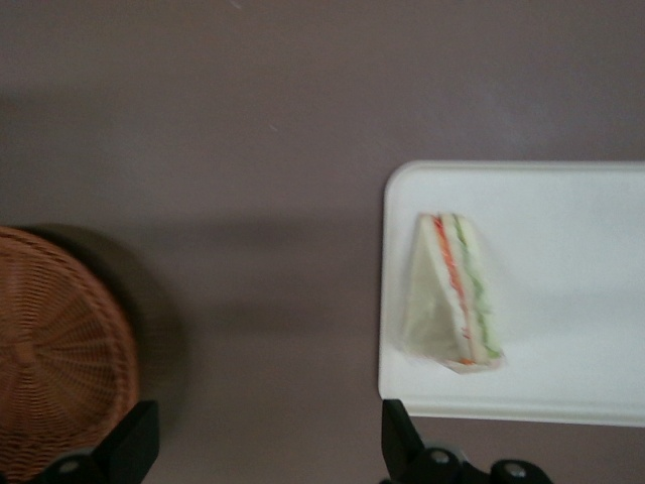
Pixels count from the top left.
Q: How far away does point [155, 58] sit from the point where this was shot? (in centimetres) Leave out the unit.
A: 38.7
Q: Check: the basket at [55, 352] nearer than 20 cm to camera?
A: no
Q: Which is farther away in this picture, point [244, 459] or the tray at [575, 252]?
A: point [244, 459]
Q: Estimate the camera's range to the sandwich at [454, 292]. (in centimetres) Leave out the unit.
A: 36.0
Q: Along the viewing direction, how far away is point [417, 216]? (in centimetres) Leave out the unit.
A: 38.8
Q: How far back from the lens is point [479, 177]? (in centimetres) Leave out the unit.
A: 37.9
